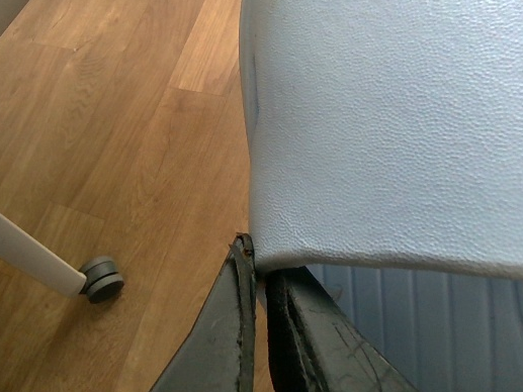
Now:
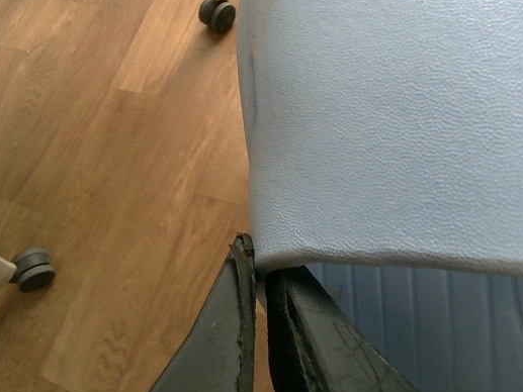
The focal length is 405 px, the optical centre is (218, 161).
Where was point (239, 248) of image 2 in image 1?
on the gripper
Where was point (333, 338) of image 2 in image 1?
on the gripper
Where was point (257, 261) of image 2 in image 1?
on the gripper
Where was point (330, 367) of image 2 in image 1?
on the gripper
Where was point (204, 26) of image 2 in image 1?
hidden
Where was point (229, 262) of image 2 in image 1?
on the gripper
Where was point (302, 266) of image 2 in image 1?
on the gripper
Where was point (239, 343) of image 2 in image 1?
on the gripper
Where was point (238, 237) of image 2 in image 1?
on the gripper
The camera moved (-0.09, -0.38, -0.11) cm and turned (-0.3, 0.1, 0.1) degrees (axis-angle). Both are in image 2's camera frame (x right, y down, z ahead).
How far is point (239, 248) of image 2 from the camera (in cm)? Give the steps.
Same point in image 1: it moves with the camera, so can't triangulate
Estimated depth ≈ 7.9 cm
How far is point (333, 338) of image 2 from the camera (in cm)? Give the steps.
Same point in image 1: it moves with the camera, so can't triangulate
Estimated depth ≈ 6.4 cm
